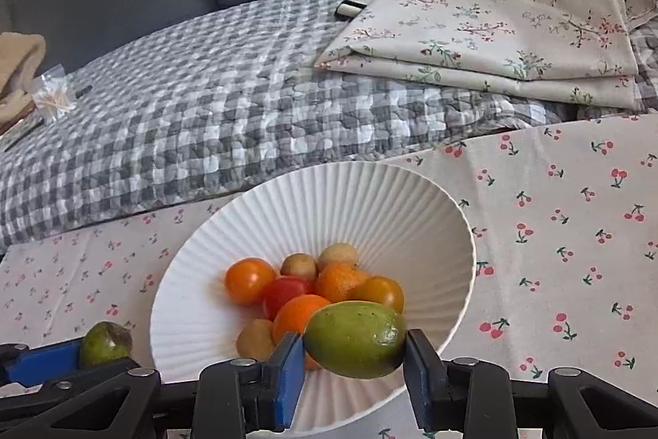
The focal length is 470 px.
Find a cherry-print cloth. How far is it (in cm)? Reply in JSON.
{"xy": [631, 261], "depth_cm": 26.4}
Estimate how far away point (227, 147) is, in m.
0.44
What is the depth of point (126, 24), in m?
0.84
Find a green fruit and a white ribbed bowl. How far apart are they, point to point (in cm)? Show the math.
Green fruit: at (356, 340), depth ≈ 13.2 cm
White ribbed bowl: at (412, 235), depth ≈ 30.5 cm
Gap in the image plane ≈ 4.6 cm
Depth gap = 30.5 − 13.2 = 17.3 cm
Distance = √(gap in the image plane² + depth gap²) = √(4.6² + 17.3²) = 17.9 cm
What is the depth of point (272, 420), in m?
0.09
